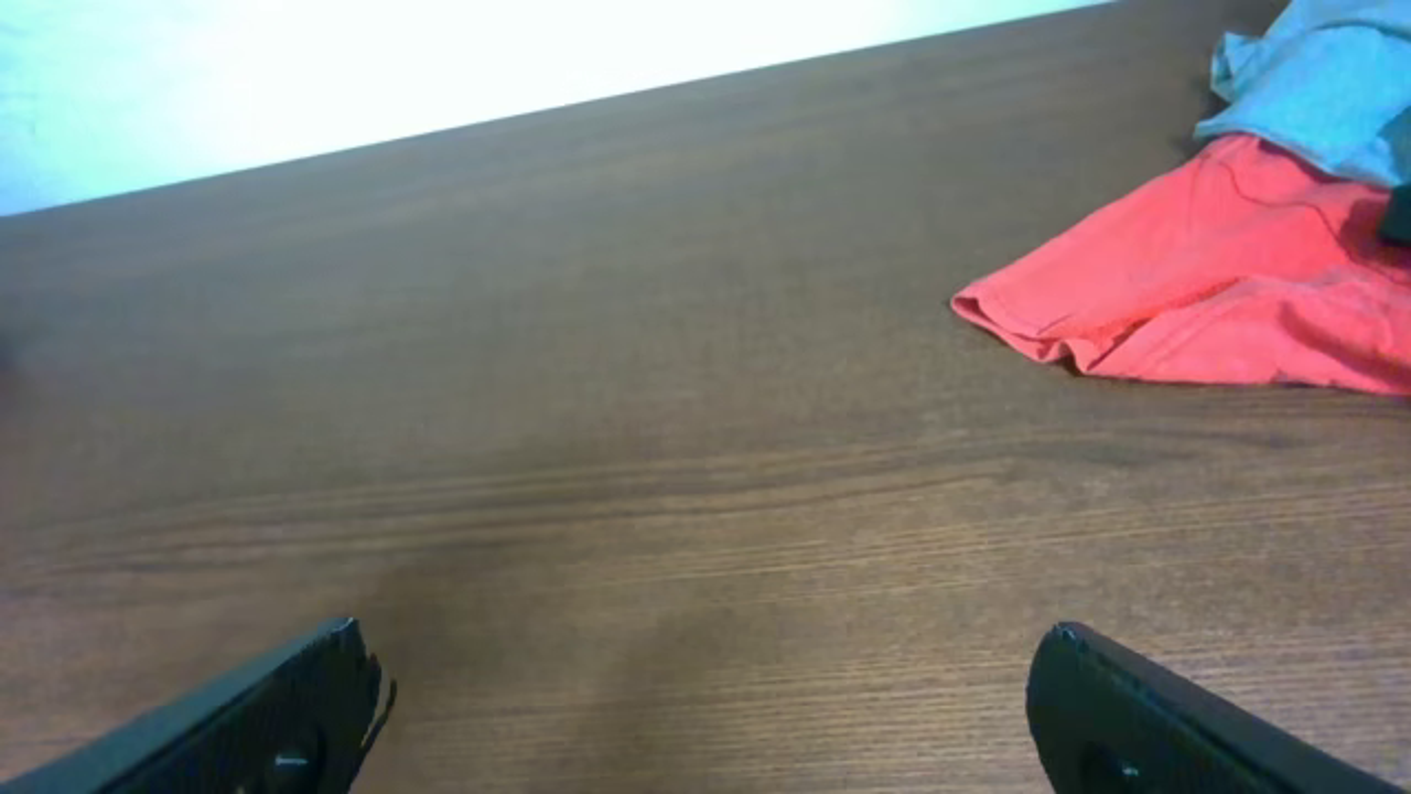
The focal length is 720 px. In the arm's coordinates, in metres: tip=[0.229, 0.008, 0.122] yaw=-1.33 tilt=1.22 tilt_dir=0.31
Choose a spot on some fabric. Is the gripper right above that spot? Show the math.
Fabric: pixel (1226, 279)
Where the gripper would land: below the image
Error right in the image ~ 0.205 m
Error up in the image ~ 0.209 m
Image right, in the arm's axes = (cos(yaw), sin(yaw)) = (cos(-1.33), sin(-1.33)) = (0.238, -0.971)
Image up, in the arm's axes = (-sin(yaw), cos(yaw)) = (0.971, 0.238)
Move = error right * image right + error up * image up = 0.205 * (0.238, -0.971) + 0.209 * (0.971, 0.238) = (0.252, -0.149) m
Target = tip + move = (0.229, 0.008) + (0.252, -0.149) = (0.481, -0.141) m
Length of the move = sqrt(0.252**2 + (-0.149)**2) = 0.293 m
Lined up (within 0.02 m)? 0.293 >= 0.02, so no
